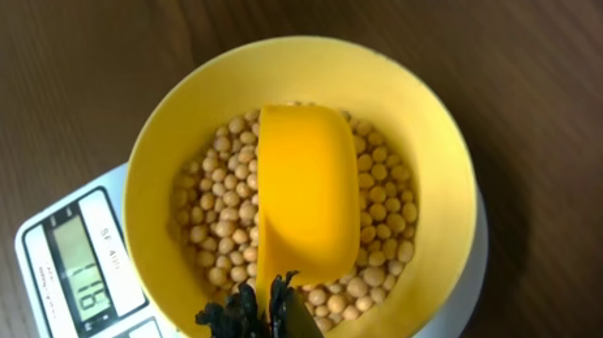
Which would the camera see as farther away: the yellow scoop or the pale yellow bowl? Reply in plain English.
The pale yellow bowl is farther.
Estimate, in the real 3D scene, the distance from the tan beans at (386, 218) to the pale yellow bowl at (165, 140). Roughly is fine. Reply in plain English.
They're about 4 in apart.
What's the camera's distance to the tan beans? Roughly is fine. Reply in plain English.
Looks like 7 in.
